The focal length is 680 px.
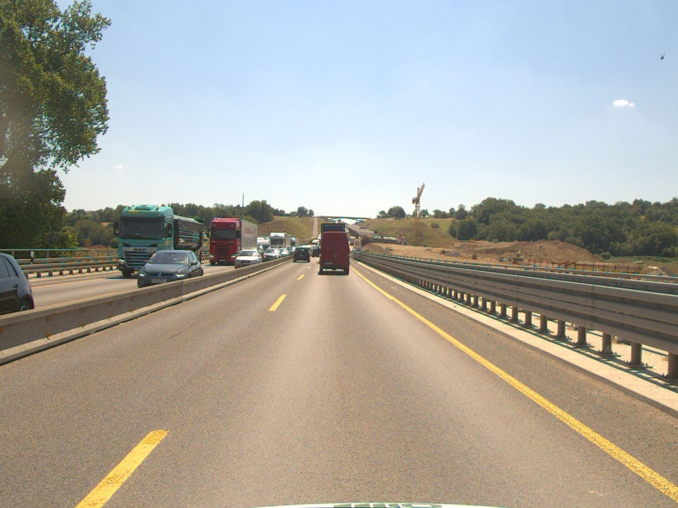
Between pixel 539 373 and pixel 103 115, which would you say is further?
pixel 103 115

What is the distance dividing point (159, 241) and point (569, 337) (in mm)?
27484

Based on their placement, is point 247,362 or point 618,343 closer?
point 247,362

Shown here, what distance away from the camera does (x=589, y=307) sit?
1026 centimetres

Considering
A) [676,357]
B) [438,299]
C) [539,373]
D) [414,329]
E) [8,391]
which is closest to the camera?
[8,391]

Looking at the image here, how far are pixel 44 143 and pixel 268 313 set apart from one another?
4879 cm

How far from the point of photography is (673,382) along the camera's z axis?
790cm

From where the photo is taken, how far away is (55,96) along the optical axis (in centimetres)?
5253

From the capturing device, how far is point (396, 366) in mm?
9244

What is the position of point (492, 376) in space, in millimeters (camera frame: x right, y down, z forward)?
(1935, 1479, 8603)

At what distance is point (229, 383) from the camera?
7937 mm

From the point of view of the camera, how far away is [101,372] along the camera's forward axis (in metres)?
8.54

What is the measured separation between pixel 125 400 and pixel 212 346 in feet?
12.8

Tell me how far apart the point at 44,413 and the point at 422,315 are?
11292mm

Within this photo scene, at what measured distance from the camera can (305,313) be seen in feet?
55.1

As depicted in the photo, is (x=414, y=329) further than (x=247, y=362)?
Yes

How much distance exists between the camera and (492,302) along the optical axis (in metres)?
17.1

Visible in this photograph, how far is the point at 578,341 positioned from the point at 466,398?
4.70 meters

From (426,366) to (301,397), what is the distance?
2.60 metres

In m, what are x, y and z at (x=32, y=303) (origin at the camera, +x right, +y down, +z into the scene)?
(-5.38, 0.83, 12.13)

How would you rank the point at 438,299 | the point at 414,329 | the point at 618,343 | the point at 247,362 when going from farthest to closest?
the point at 438,299 > the point at 414,329 > the point at 618,343 > the point at 247,362

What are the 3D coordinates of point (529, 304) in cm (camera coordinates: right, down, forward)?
(372, 94, 1335)

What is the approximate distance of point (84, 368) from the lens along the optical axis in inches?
363
